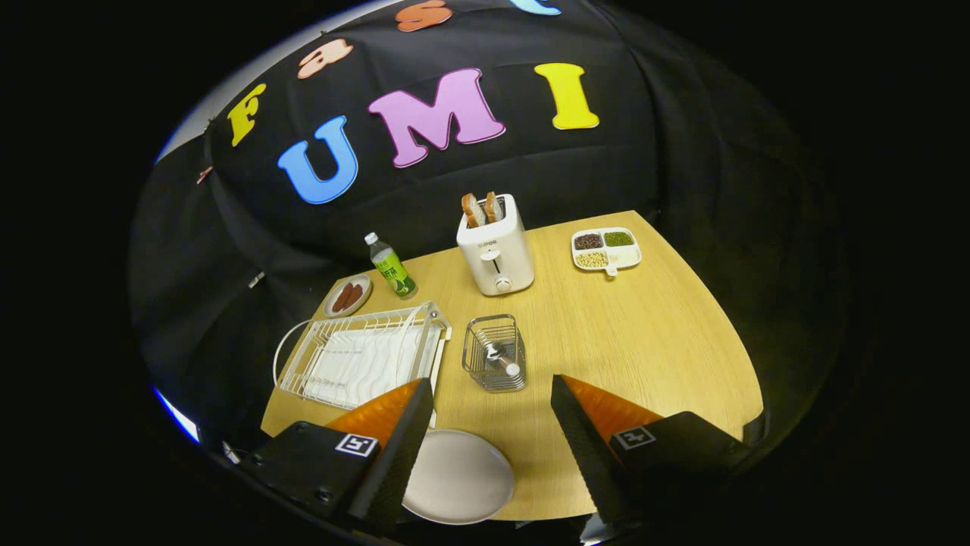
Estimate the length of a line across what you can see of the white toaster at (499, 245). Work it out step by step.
Actual size: about 11.6 cm
Edges: (466, 257), (524, 237)
Apparent size = sqrt((524 - 466)^2 + (257 - 237)^2) = 61 px
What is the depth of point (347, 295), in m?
0.73
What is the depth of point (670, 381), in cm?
24.8
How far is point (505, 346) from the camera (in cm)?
38.3
